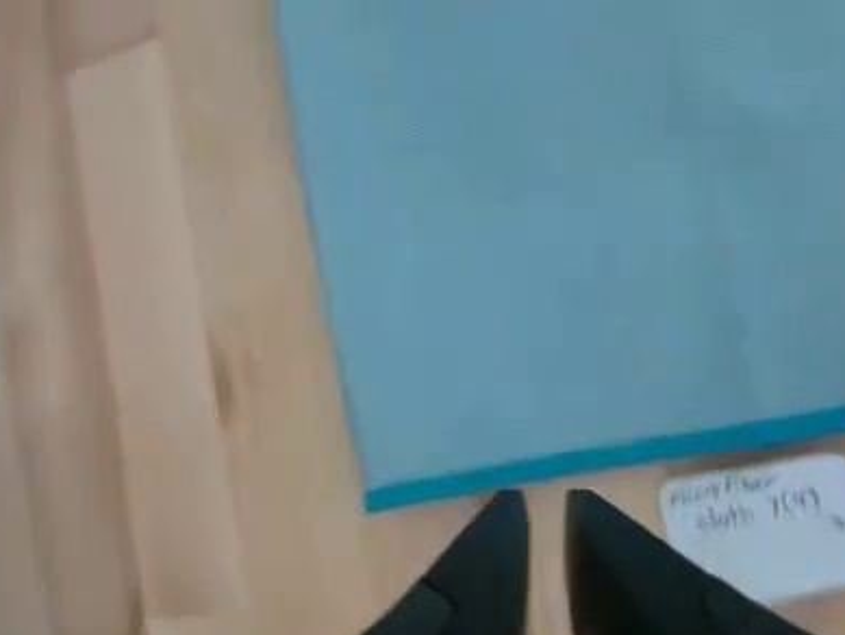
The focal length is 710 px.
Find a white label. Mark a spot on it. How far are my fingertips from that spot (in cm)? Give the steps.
Where the fingertips would meet: at (553, 514), depth ≈ 10.9 cm
White label: at (770, 523), depth ≈ 18.2 cm
Forward = object depth - fingertip depth = 18.2 - 10.9 = 7.3 cm
Right of the fingertips ≈ 6.3 cm
Down from the fingertips ≈ 1.5 cm
Straight-line distance = √(forward² + right² + down²) = √(7.3² + 6.3² + 1.5²) = 9.8 cm
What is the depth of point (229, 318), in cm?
22.7
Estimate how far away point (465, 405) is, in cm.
20.4
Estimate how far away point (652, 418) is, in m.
0.19
